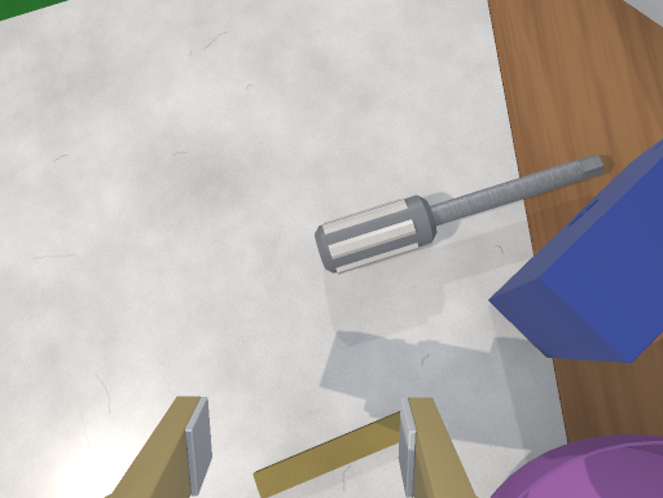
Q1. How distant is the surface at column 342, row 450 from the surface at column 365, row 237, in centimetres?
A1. 9.4

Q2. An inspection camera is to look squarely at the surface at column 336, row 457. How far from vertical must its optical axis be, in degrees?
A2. 0

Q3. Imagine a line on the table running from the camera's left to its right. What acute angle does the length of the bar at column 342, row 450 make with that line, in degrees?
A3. 22

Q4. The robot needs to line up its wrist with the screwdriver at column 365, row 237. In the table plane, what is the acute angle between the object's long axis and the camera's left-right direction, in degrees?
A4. 16

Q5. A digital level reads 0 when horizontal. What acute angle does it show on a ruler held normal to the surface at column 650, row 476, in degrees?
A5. 90

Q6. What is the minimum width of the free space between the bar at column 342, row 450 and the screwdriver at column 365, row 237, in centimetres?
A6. 6.5

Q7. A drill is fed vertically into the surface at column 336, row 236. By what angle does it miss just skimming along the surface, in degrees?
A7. 83

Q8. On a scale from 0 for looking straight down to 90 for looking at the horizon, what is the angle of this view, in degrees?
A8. 13

